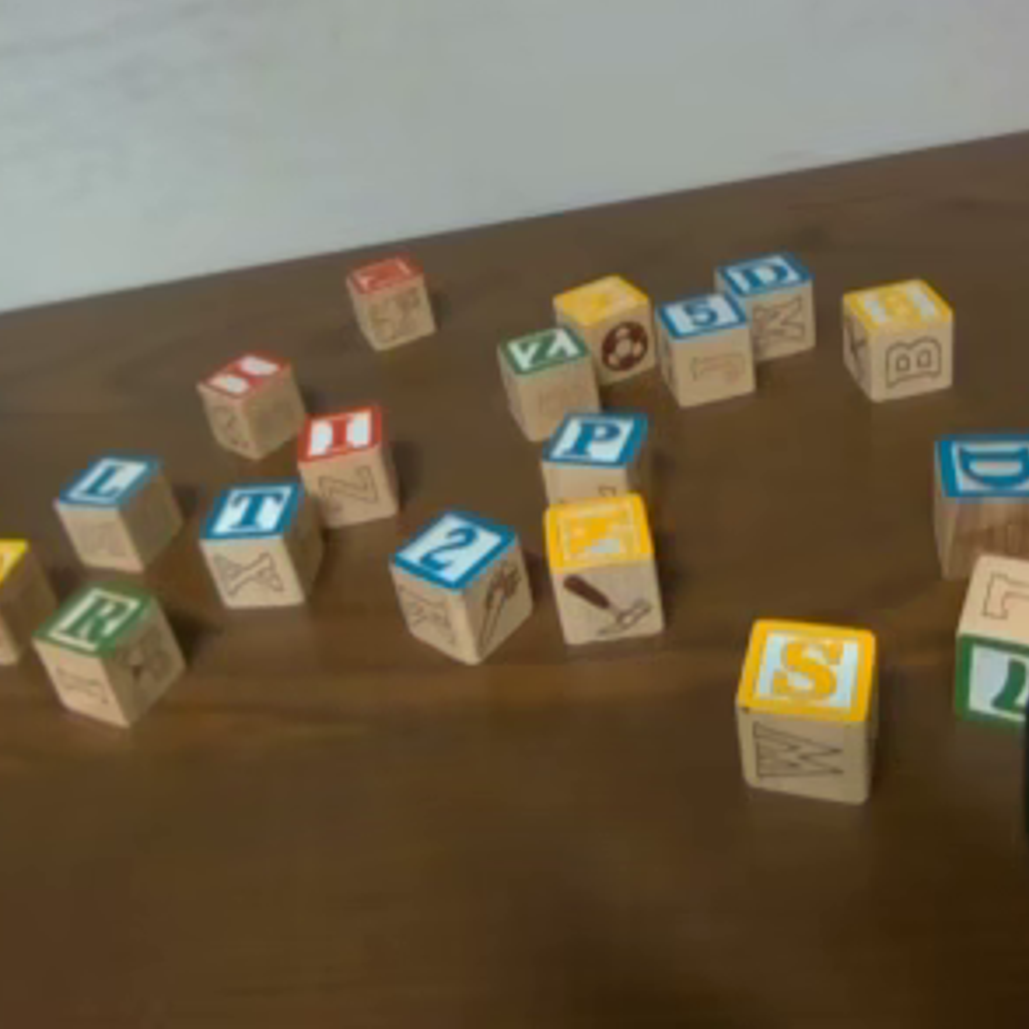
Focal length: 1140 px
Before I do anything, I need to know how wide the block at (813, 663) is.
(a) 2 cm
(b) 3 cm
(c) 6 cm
(b) 3 cm

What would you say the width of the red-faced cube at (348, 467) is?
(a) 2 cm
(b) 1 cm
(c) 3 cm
(c) 3 cm

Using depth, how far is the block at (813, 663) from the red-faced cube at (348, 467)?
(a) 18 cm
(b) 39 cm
(a) 18 cm

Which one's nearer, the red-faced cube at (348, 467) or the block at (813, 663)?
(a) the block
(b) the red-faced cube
(a) the block

